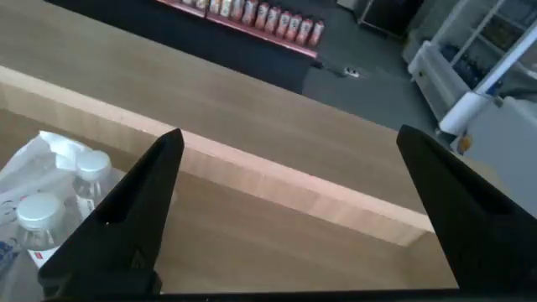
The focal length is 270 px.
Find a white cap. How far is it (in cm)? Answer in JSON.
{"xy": [42, 209], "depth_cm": 28.5}
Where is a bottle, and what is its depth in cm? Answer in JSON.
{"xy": [94, 184], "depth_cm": 35.9}
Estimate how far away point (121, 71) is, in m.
0.277
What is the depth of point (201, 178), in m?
0.514
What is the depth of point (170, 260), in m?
0.409
